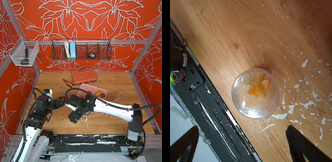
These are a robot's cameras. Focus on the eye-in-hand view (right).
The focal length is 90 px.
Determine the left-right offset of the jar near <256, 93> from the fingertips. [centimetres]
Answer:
1.6 cm right.
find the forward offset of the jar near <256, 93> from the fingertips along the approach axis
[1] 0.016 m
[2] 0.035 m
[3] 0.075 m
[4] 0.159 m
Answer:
2
